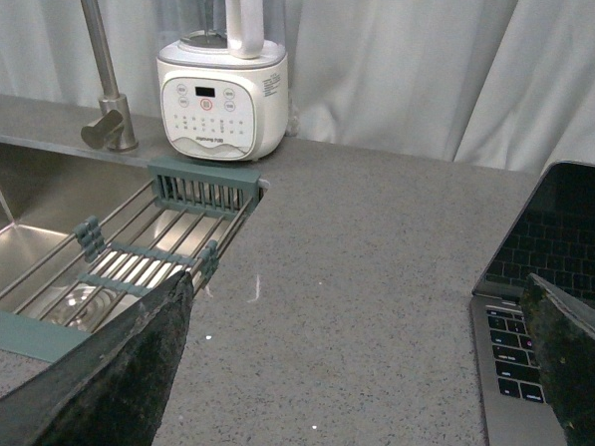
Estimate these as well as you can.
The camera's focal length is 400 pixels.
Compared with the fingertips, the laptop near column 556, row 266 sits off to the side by 228 mm right.
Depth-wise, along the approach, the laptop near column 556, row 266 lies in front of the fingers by 232 mm.
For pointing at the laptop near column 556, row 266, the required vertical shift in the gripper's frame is down.
